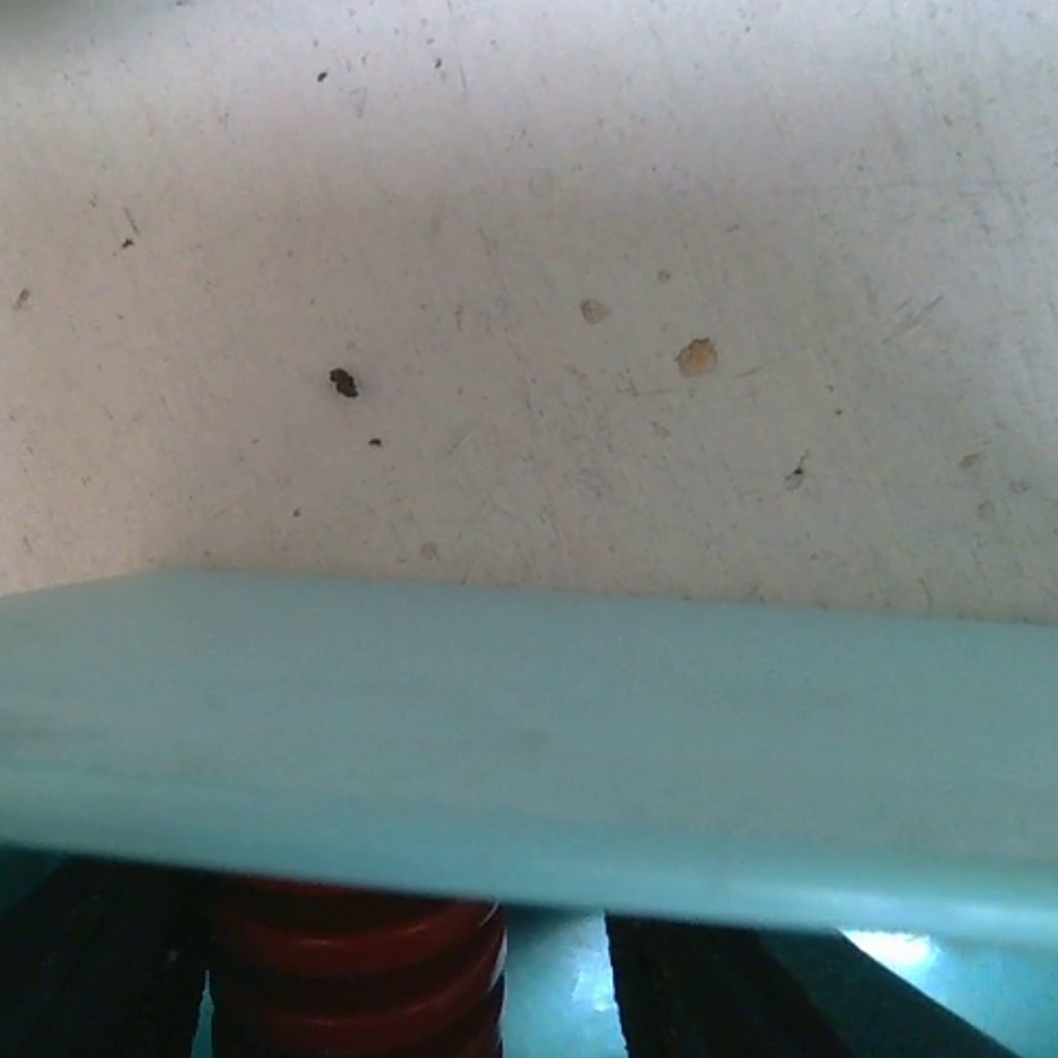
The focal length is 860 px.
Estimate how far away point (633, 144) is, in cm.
9.0
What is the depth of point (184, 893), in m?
0.08
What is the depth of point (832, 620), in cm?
8.8
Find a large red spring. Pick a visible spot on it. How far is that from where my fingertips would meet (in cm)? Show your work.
Where the fingertips would meet: pixel (421, 841), depth ≈ 9.5 cm
Large red spring: pixel (325, 970), depth ≈ 7.4 cm
Forward = object depth − fingertip depth = 7.4 − 9.5 = -2.1 cm
Right of the fingertips ≈ -0.8 cm
Down from the fingertips ≈ 0.4 cm
Straight-line distance = √(forward² + right² + down²) = √((-2.1)² + (-0.8)² + 0.4²) = 2.3 cm
